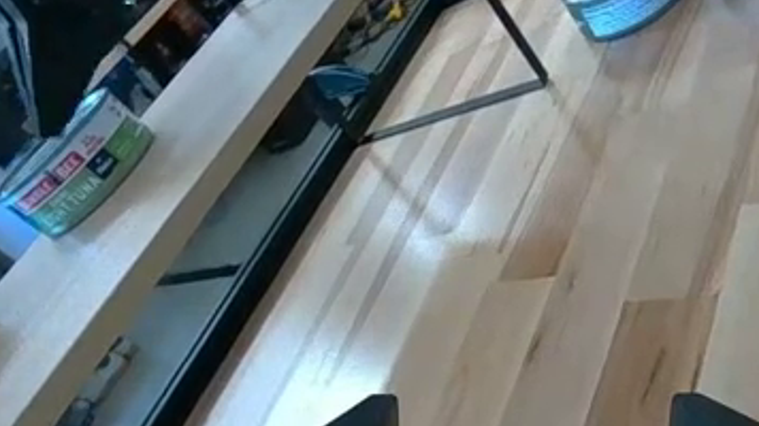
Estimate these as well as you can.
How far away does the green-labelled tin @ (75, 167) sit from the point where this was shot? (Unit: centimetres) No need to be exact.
Maybe 35 cm.

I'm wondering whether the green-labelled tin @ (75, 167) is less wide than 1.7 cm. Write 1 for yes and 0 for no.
0

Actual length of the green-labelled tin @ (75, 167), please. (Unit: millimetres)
Estimated 78 mm.

